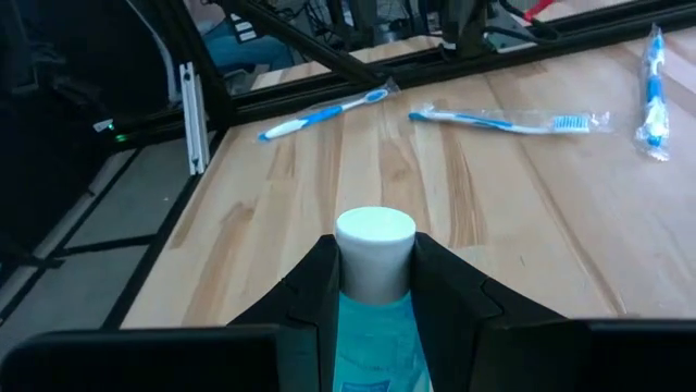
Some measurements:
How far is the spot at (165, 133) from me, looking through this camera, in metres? 0.563 metres
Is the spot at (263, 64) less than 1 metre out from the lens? no
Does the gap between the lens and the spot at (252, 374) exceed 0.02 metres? yes
